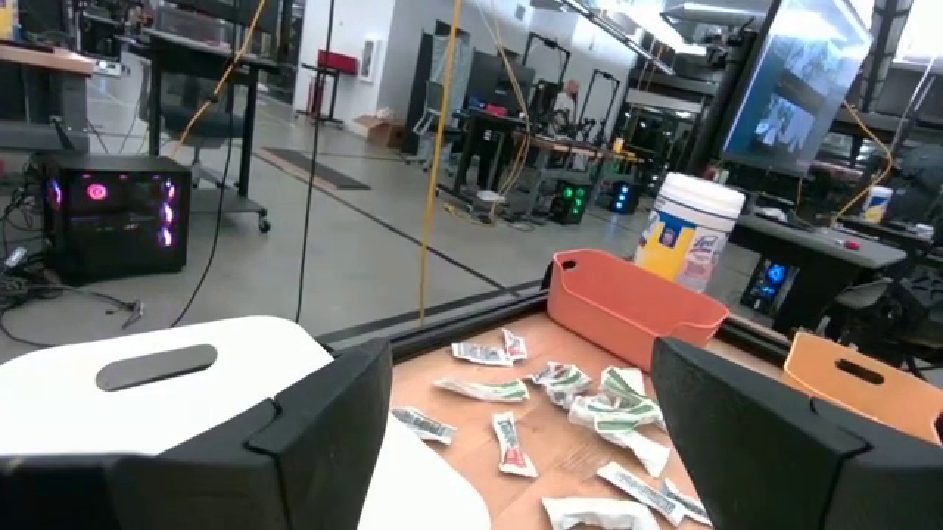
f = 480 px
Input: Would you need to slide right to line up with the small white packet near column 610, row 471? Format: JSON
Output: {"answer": true}
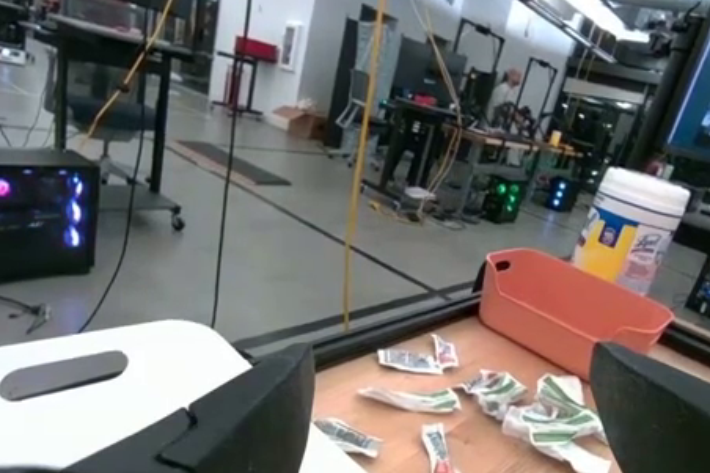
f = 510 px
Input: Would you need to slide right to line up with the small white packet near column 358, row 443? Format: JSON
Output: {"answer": false}
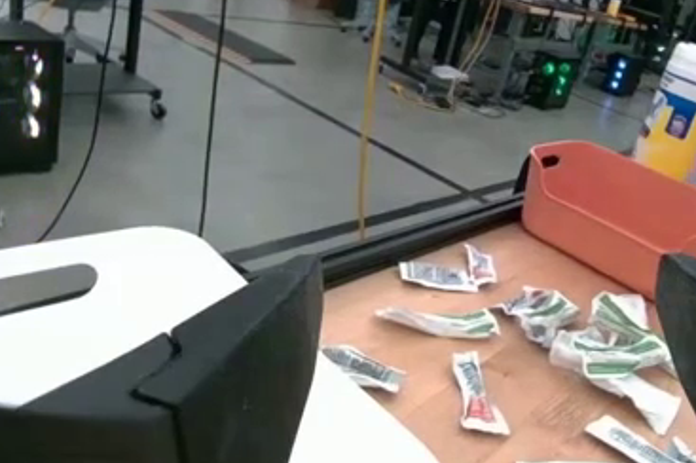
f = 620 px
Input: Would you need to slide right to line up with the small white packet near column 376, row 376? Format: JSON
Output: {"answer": false}
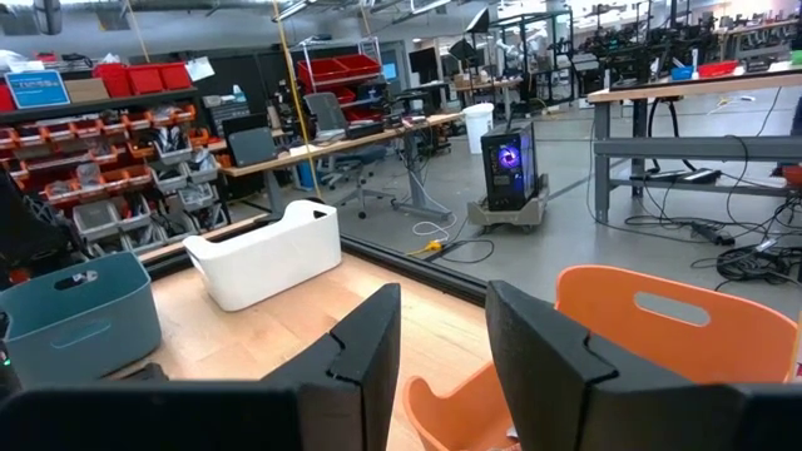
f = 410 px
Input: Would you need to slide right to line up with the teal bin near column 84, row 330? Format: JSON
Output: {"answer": false}
